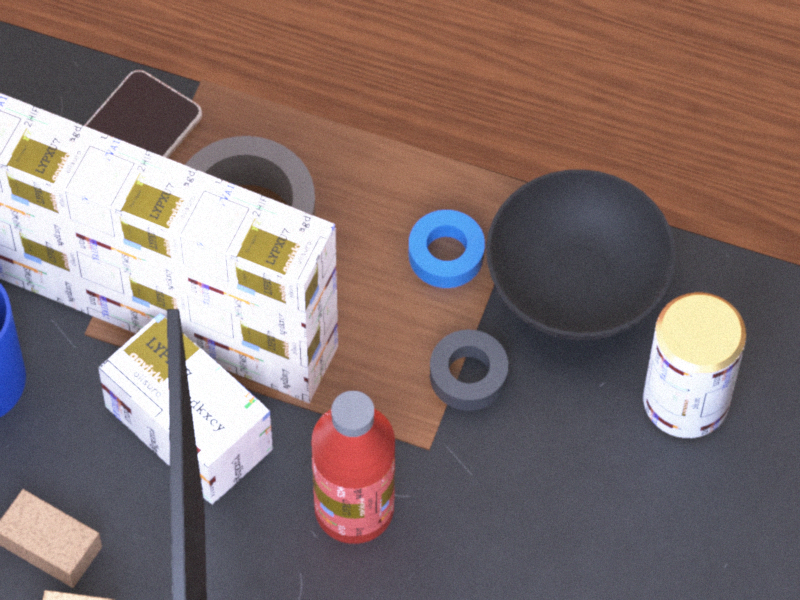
How far are the box near (48,538) and the bowl near (580,254) from each other? In m, please. Return JSON.
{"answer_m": 0.47}
How far are the spot at (478,267) and the can near (694,364) from each other? In m, please. Return JSON.
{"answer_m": 0.23}
How far are the spot at (380,490) and the spot at (163,364) from each other? In m, please. Return JSON.
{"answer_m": 0.19}
How far are the spot at (642,432) and the spot at (145,319) from each other? In m, please. Return JSON.
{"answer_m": 0.39}
How far are the spot at (270,427) and the spot at (451,52) from each other? In m, please. Return JSON.
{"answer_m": 1.16}
What is the distance between the camera and the bowl near (580,254)? In m, please. Return JSON.
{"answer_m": 2.36}
